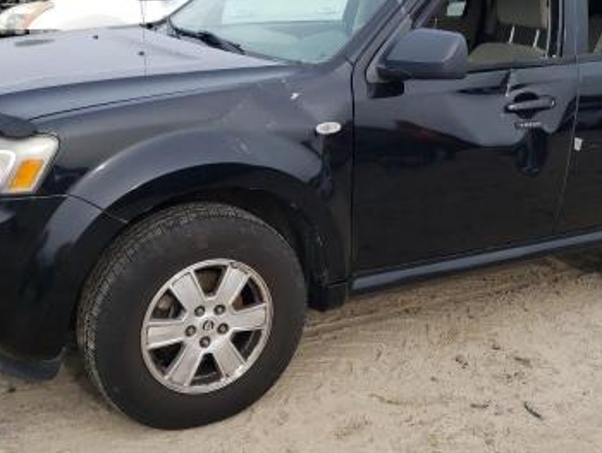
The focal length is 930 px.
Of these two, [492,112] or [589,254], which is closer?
[492,112]

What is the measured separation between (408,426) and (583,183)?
4.76 feet

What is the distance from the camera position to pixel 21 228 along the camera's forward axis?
2.95 m

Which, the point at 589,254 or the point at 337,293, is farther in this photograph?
the point at 589,254

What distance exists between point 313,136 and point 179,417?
1.12m

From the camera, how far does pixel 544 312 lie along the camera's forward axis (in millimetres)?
4628

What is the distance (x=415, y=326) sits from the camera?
4.38m

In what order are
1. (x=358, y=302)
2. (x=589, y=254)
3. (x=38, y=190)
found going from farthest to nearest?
(x=589, y=254) → (x=358, y=302) → (x=38, y=190)

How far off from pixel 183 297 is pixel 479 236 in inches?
54.4

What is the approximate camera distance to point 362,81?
3488 mm

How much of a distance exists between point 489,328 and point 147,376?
1.85 m

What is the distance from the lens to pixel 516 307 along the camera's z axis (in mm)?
4673

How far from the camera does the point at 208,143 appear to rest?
10.4 ft

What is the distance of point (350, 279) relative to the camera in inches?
144

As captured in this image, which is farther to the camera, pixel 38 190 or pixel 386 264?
pixel 386 264

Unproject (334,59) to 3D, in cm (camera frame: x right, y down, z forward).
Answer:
(13, -63, 350)

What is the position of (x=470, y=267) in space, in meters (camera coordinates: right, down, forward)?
(0.73, 0.18, 3.95)

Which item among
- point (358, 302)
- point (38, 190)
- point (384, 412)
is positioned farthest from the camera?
point (358, 302)

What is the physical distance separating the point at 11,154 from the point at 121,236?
45 cm

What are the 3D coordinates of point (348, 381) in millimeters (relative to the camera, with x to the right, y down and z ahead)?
(197, 640, 3846)

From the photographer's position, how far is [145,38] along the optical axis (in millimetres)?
4048

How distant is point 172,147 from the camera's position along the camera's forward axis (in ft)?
10.2

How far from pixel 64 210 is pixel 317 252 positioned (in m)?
1.00
